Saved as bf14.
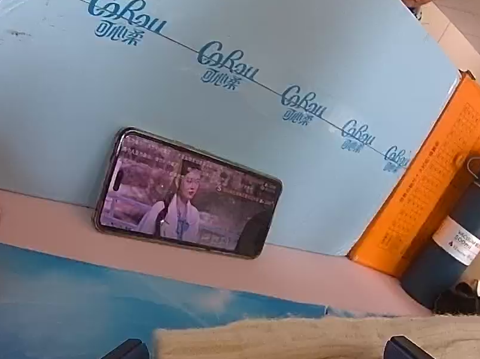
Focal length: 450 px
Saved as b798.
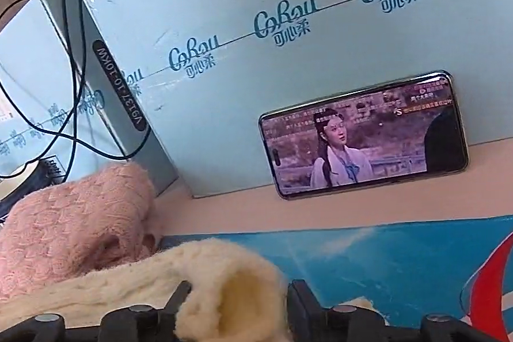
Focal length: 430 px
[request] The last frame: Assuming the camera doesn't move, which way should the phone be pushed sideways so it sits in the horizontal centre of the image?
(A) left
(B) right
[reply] (A)
